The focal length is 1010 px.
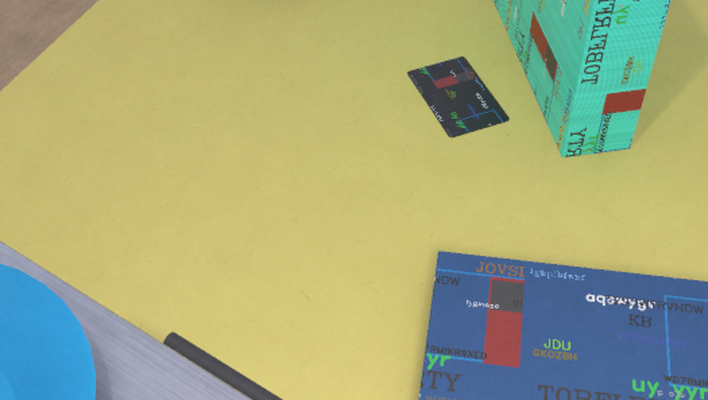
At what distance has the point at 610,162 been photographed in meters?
0.79

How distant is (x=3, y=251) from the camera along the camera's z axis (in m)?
0.55

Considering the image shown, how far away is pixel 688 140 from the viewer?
799 millimetres

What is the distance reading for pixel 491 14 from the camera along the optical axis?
909mm

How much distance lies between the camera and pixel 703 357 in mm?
632

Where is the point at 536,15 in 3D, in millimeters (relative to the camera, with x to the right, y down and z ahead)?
(144, -146, 803)

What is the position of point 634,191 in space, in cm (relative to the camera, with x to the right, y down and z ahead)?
(21.1, -0.6, 76.4)

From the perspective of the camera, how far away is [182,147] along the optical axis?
80.1 cm

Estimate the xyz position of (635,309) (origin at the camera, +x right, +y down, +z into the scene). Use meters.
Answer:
(0.183, 0.071, 0.657)

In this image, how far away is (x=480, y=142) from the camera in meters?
0.80

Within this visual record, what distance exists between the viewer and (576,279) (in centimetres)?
67.4

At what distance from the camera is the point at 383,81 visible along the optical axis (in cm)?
85.0
